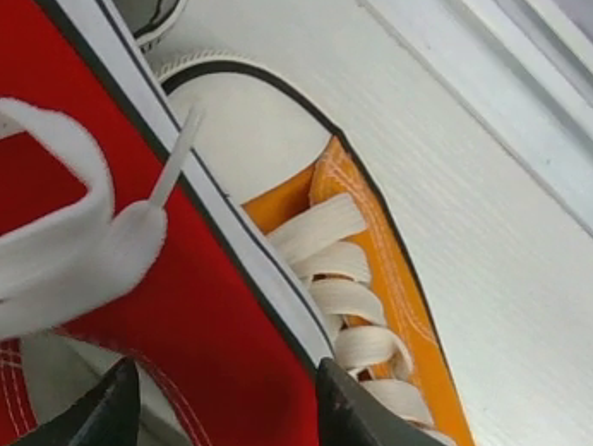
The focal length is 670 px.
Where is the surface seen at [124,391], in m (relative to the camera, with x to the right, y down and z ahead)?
(-0.033, 0.032, 0.122)

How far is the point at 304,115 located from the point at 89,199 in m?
0.115

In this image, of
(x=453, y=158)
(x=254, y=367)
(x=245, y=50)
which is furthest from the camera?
(x=453, y=158)

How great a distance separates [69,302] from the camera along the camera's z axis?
0.111 meters

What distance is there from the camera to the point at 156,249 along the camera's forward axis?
12.1 cm

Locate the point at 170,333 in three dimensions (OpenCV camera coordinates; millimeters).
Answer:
(-25, 22, 130)

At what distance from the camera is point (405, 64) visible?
0.259 m

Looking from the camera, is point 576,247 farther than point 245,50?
Yes

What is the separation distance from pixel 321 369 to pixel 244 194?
3.04 inches

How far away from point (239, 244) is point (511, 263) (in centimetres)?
16.0

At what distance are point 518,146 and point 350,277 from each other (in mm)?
126

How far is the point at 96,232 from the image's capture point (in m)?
0.108

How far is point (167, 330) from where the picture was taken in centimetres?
12.9

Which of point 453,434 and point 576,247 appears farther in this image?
point 576,247

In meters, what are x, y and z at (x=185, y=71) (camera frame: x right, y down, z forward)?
(-0.033, -0.044, 0.198)

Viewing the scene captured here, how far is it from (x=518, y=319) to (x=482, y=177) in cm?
6.0

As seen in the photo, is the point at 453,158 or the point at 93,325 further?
the point at 453,158

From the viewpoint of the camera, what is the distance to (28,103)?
0.111 metres

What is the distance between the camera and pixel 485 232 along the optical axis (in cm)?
27.2

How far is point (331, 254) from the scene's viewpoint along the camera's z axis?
0.647 feet

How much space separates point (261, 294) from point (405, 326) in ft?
0.265

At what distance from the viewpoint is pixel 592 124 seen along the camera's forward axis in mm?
306

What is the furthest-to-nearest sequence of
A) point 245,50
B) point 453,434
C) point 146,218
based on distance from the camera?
point 245,50 > point 453,434 > point 146,218
